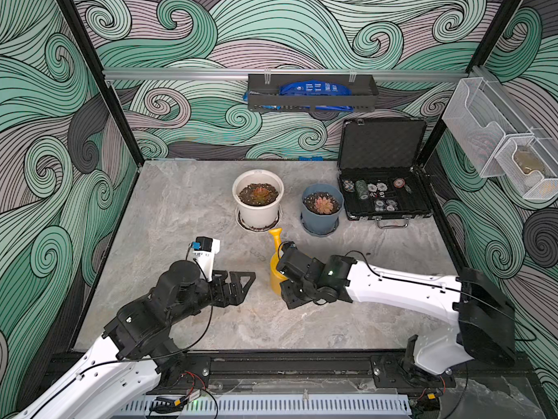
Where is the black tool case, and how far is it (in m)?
(377, 175), 1.138 m
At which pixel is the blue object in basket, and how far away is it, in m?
(308, 88), 0.940 m
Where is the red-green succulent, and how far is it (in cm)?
(258, 194), 98.0 cm
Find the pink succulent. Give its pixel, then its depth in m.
(320, 202), 0.964 m
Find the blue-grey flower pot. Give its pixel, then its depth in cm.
(318, 224), 98.2 cm
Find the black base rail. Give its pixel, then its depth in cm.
(234, 372), 75.8 cm
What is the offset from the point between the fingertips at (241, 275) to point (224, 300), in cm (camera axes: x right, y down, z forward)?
-2.5, 1.8, -10.4
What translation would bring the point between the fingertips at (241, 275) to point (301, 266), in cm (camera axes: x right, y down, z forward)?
13.2, -5.1, -10.7
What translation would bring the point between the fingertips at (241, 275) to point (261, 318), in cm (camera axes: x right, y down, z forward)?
4.3, 15.9, 12.2
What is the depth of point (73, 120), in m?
0.861
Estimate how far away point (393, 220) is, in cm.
105.1
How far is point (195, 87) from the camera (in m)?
1.036
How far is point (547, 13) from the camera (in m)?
0.727
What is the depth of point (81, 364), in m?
0.466
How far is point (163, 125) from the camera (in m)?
1.140
